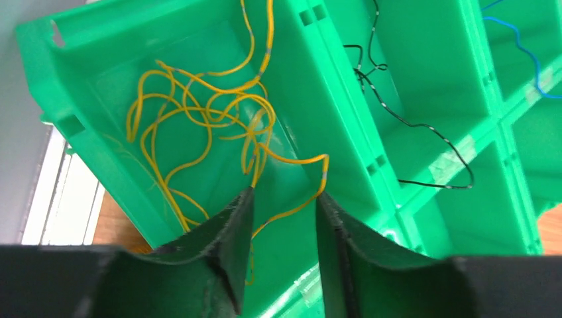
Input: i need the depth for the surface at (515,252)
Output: ~0.260 metres
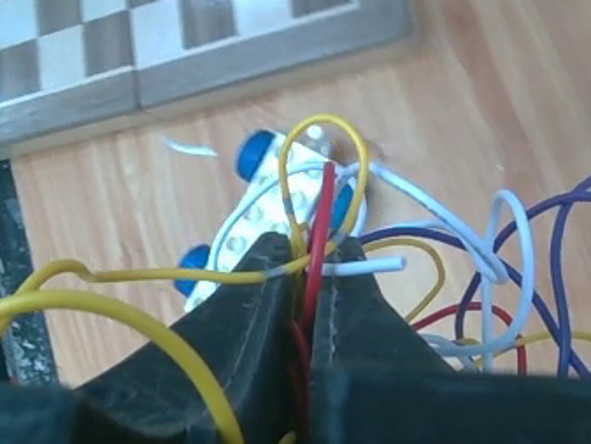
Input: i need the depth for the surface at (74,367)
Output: ~0.413 metres
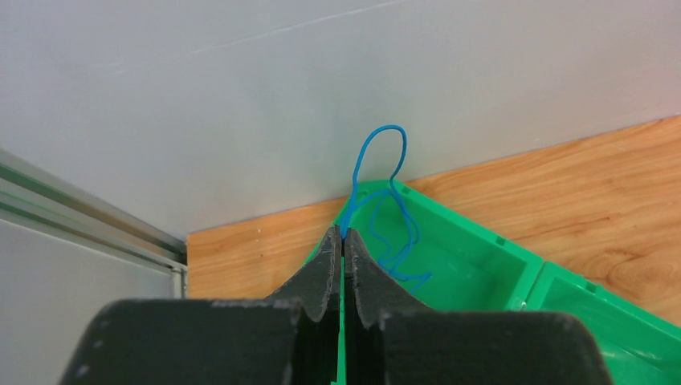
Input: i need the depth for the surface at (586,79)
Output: ~0.290 metres
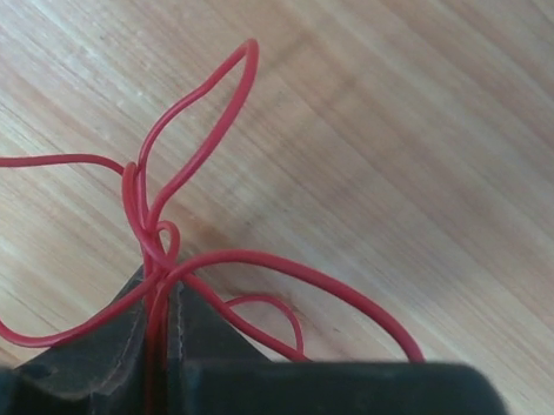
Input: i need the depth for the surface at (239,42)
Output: ~0.116 metres
